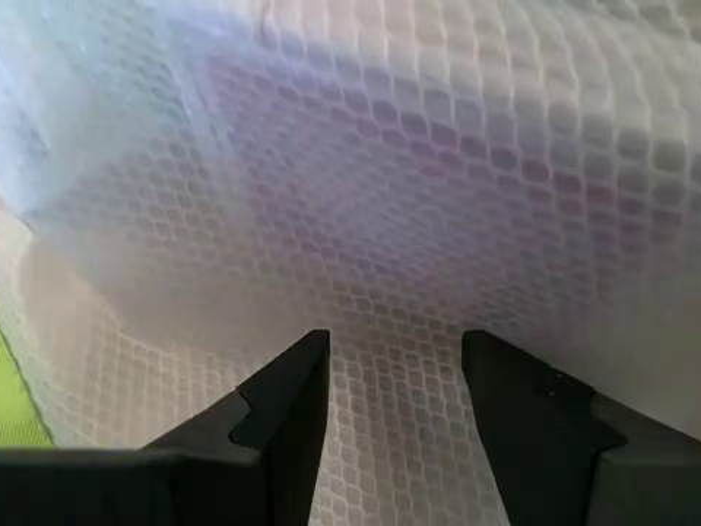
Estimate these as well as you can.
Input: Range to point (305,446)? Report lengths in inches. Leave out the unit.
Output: 3.0
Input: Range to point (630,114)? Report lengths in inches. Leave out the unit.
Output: 2.8
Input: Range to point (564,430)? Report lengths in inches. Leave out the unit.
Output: 2.6
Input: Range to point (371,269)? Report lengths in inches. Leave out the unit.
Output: 4.2
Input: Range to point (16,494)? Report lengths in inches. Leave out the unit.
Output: 1.4
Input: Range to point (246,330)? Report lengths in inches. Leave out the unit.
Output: 4.8
